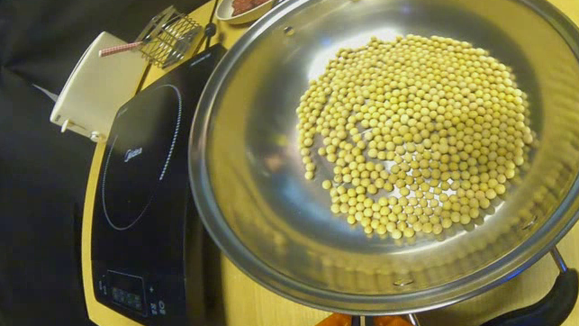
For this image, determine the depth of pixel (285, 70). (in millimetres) The photo places pixel (285, 70) at a depth of 241 millimetres.
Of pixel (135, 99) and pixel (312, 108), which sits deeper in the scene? Measured from the camera, the farther of pixel (135, 99) and pixel (312, 108) is pixel (135, 99).
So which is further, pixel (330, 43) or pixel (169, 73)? Out of pixel (330, 43) and pixel (169, 73), the one further from the camera is pixel (169, 73).
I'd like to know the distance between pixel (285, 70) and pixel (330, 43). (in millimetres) distance from pixel (285, 70) to pixel (330, 43) is roughly 47 millimetres
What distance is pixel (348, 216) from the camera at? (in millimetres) From the lens, pixel (348, 216) is about 178 millimetres away.
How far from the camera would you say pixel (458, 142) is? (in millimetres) Looking through the camera, pixel (458, 142) is about 155 millimetres away.
